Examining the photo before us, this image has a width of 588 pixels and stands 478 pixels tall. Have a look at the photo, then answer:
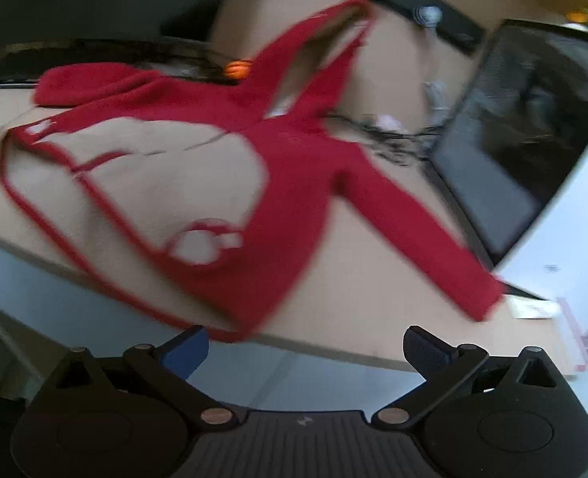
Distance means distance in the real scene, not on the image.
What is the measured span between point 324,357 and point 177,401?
198 millimetres

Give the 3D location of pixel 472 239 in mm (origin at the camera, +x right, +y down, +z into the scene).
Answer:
(264, -5, 388)

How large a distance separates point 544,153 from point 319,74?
383 millimetres

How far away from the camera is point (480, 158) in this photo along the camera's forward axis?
409 millimetres

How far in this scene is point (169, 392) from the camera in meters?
0.064

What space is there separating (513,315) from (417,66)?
1.776 ft

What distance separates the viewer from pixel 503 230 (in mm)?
326

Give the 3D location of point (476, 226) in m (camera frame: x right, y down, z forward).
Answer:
(0.269, -0.024, 0.384)

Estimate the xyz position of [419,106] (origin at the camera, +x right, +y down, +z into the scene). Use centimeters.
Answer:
(28.3, -31.2, 59.5)

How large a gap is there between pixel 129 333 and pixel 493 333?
43.3cm

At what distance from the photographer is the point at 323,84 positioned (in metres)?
0.478

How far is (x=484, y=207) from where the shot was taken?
378 mm

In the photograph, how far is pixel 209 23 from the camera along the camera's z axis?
50.2 centimetres

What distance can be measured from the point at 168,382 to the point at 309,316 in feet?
0.675

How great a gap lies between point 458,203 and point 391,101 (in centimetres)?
30.6

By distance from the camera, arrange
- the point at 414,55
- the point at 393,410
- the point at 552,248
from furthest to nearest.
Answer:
1. the point at 414,55
2. the point at 552,248
3. the point at 393,410

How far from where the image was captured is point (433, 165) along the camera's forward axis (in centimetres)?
53.7

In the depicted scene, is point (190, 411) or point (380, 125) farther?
point (380, 125)

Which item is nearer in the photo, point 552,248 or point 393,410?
point 393,410

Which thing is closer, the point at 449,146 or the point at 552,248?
the point at 552,248

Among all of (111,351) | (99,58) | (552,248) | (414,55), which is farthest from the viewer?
(414,55)

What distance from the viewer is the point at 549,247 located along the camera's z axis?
11.71 inches

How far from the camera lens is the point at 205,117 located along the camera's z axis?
41.0 cm
